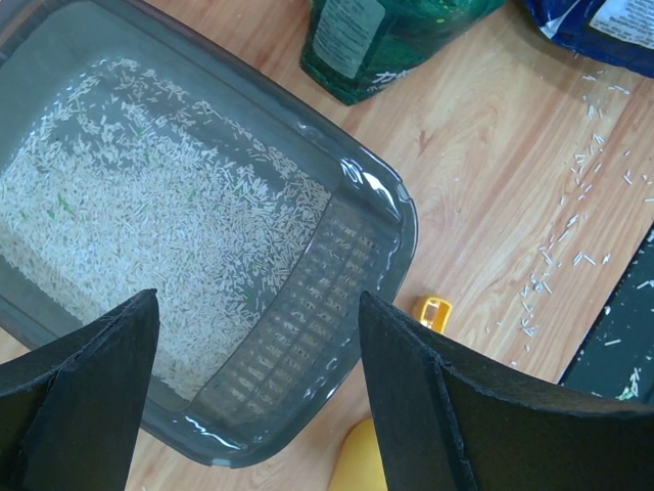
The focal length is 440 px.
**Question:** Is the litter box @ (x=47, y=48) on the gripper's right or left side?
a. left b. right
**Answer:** a.

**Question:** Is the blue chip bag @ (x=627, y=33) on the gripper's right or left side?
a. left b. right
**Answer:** b.

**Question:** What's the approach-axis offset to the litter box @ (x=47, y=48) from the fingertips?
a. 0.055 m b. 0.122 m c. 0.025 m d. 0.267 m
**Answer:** d.

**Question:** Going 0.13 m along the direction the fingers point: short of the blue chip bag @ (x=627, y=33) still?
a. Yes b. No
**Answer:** a.

